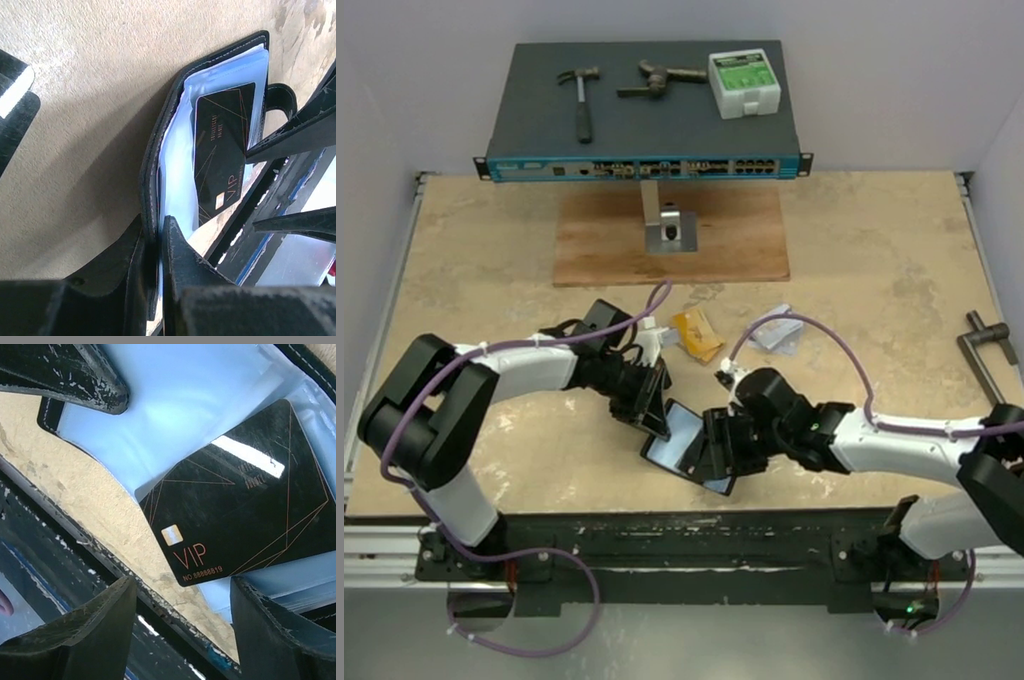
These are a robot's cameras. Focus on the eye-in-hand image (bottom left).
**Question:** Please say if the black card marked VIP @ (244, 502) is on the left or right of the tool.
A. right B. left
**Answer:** A

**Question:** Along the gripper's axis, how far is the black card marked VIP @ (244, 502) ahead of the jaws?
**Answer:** 1.2 cm.

